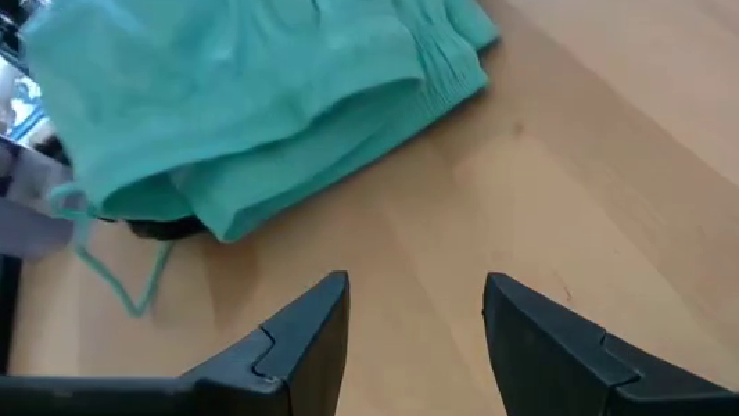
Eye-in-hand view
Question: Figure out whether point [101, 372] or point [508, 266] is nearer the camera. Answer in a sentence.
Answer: Of point [508, 266] and point [101, 372], nearest the camera position is point [508, 266].

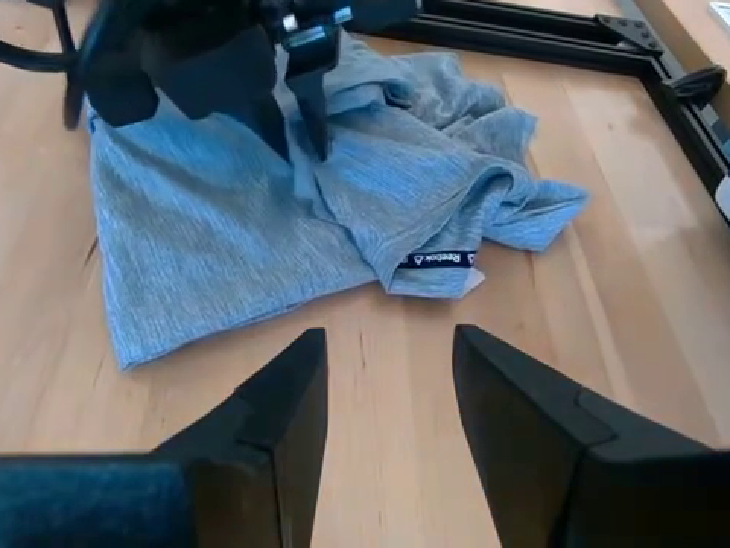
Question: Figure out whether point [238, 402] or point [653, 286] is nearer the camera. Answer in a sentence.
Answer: Of point [653, 286] and point [238, 402], nearest the camera position is point [238, 402].

